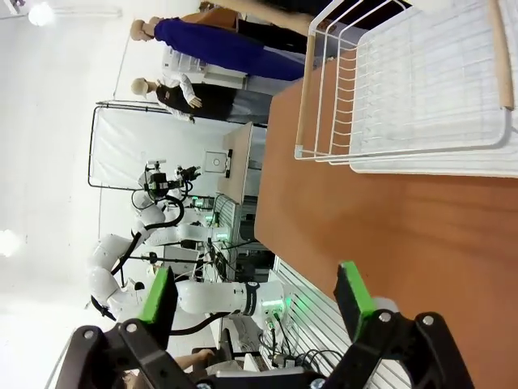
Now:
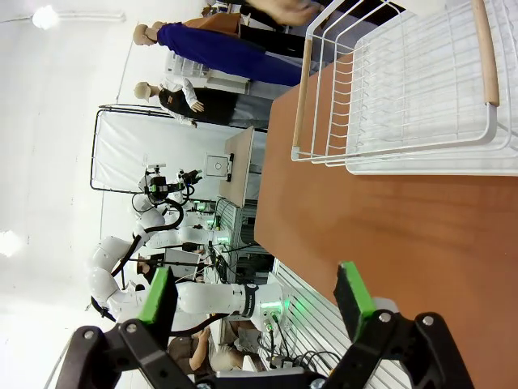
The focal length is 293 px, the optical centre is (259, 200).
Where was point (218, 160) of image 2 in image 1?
[217, 156]
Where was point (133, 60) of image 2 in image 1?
[130, 55]
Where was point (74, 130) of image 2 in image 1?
[71, 127]
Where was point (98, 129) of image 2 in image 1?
[95, 126]
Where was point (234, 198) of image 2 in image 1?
[233, 195]
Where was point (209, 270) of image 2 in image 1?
[208, 267]
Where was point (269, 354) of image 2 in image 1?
[270, 352]
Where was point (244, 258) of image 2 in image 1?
[243, 254]
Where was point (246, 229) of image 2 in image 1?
[245, 226]
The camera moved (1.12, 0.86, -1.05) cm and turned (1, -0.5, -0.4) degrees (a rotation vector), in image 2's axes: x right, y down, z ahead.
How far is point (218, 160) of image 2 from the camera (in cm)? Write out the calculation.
Match in image 1: (217, 156)
Lens distortion: small
Without the rotation = (217, 156) rotated by (-1, 0.5, 0.4) degrees = (220, 161)
Parallax in x = 220 − 218 = 2 px, too small to triangulate
Estimated depth ≈ 265.7 cm
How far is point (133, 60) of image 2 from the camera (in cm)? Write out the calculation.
Match in image 1: (130, 55)
Lens distortion: too large to triangulate
Estimated depth ≈ 326.5 cm
